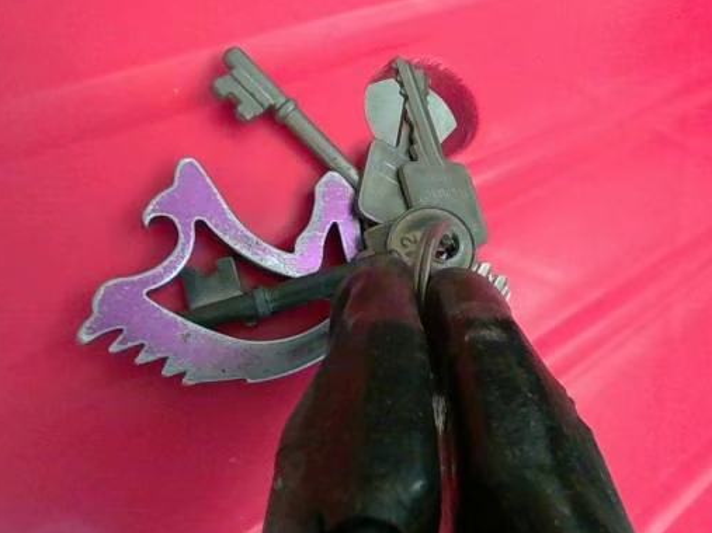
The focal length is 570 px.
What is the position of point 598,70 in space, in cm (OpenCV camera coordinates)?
(7.4, -6.0, 17.1)

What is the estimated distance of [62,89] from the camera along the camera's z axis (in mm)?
113

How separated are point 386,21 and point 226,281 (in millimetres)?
80

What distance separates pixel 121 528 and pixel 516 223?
0.112 meters

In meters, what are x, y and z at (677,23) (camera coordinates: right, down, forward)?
(0.110, -0.083, 0.189)

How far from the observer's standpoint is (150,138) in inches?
4.60

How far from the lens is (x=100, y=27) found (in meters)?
0.118

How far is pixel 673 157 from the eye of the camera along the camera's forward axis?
17.6cm

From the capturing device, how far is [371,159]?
0.429 ft

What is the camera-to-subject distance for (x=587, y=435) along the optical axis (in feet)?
0.199

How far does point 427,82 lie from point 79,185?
85mm

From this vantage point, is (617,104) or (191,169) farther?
(617,104)

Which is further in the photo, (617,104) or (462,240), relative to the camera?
(617,104)

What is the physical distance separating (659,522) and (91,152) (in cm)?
16.4

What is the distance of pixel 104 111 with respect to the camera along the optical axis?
0.115 metres

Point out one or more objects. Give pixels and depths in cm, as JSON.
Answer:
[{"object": "purple metal charm", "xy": [186, 342], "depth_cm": 10.6}]

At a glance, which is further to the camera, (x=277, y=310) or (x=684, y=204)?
(x=684, y=204)

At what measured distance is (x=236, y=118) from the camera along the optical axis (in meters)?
0.124
